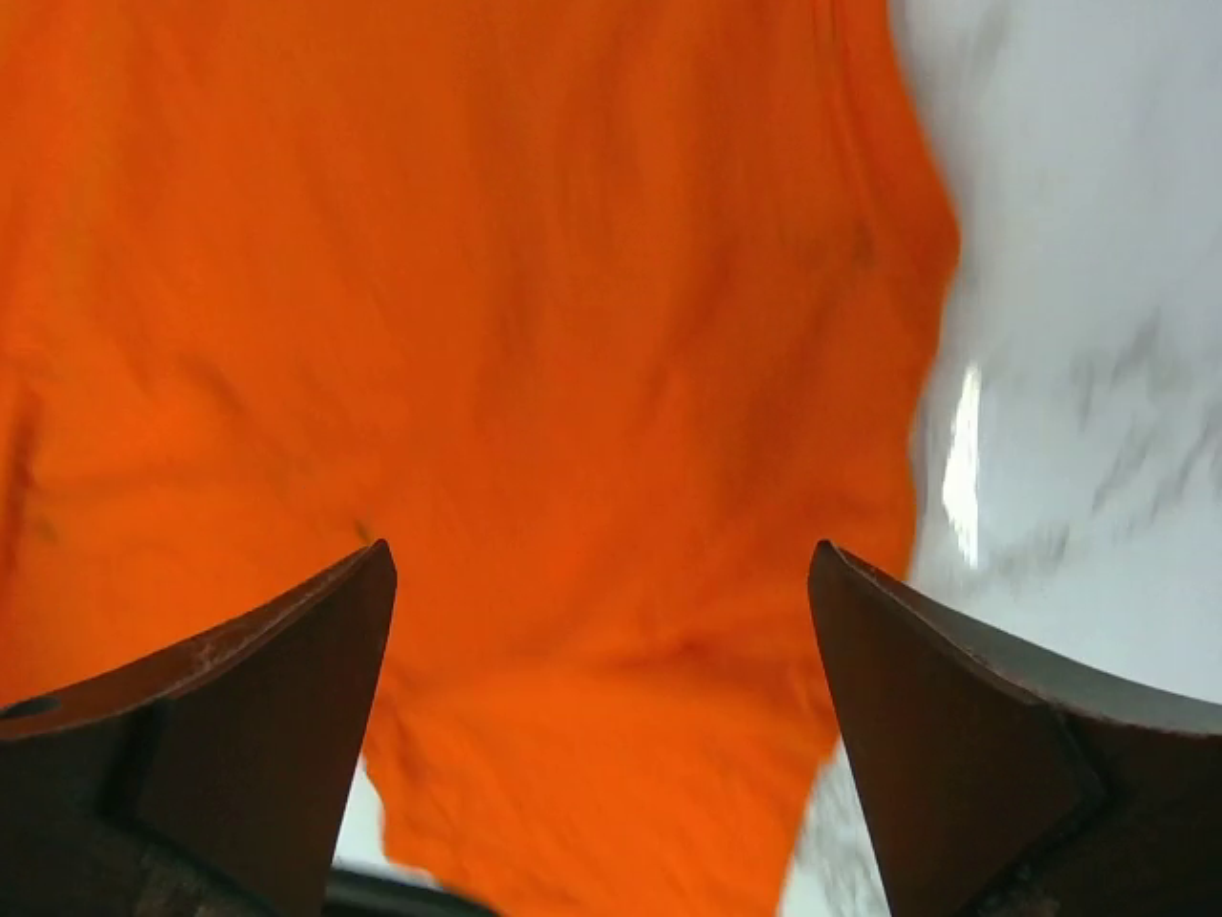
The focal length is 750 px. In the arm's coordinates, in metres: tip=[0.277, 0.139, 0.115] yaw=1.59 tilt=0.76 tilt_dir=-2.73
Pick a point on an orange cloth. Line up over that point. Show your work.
Orange cloth: pixel (548, 295)
Going straight down, the gripper lands at: (707, 470)
Offset right in the image ~ -0.055 m
Offset up in the image ~ 0.057 m
Image right, in the arm's axes = (cos(yaw), sin(yaw)) = (cos(1.59), sin(1.59)) = (-0.019, 1.000)
Image up, in the arm's axes = (-sin(yaw), cos(yaw)) = (-1.000, -0.019)
Move = offset right * image right + offset up * image up = -0.055 * (-0.019, 1.000) + 0.057 * (-1.000, -0.019) = (-0.056, -0.056) m
Goal = tip + move = (0.277, 0.139) + (-0.056, -0.056) = (0.221, 0.083) m
Distance to move = sqrt((-0.056)**2 + (-0.056)**2) = 0.079 m
Already lined up (within 0.02 m)? 0.079 >= 0.02, so no
